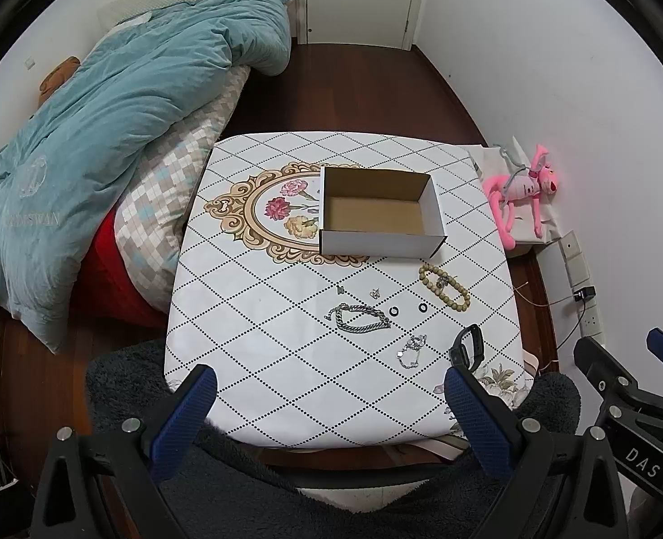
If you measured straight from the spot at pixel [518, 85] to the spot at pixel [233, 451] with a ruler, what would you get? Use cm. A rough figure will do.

I'd say 142 centimeters.

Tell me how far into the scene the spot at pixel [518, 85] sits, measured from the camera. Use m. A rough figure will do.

About 0.75 meters from the camera.

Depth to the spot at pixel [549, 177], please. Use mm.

Approximately 667 millimeters.

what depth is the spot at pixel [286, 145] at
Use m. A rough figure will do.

Close to 0.52 meters.

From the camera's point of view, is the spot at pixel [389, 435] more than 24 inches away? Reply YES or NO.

NO

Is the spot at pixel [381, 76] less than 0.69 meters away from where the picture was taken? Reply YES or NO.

NO

